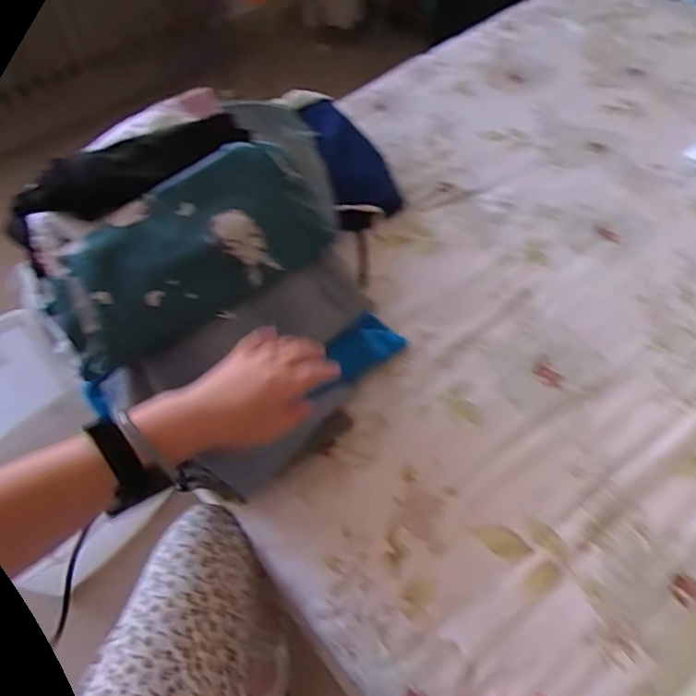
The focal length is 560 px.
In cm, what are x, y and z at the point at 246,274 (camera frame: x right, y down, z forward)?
(-11.4, -8.3, 62.7)

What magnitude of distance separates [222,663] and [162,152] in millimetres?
559

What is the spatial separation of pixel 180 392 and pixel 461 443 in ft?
1.172

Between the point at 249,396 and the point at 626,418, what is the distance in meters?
0.478

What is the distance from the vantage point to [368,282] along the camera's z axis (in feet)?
2.706

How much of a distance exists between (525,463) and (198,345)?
0.404m

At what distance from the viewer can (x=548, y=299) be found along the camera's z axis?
812 millimetres

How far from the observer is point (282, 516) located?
629 mm

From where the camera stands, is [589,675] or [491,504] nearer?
[589,675]

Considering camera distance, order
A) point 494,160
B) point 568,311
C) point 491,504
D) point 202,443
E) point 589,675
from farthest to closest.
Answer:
point 494,160 > point 568,311 > point 491,504 > point 589,675 > point 202,443

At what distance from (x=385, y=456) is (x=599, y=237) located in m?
0.508

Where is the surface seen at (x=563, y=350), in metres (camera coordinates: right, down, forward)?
(0.293, 0.003, 0.756)

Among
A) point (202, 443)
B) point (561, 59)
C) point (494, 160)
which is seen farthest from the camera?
point (561, 59)

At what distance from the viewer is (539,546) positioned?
603mm

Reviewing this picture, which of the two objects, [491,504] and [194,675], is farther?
[491,504]

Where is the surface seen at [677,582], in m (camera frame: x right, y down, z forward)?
(0.341, 0.242, 0.576)

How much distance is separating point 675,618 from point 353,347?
1.472ft

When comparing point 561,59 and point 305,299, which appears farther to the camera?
point 561,59

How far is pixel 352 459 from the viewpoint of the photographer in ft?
2.156

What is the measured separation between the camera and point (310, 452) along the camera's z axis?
660mm

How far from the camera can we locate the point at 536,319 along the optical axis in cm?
79.5

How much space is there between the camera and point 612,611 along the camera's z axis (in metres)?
0.560

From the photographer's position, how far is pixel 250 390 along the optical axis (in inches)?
19.55
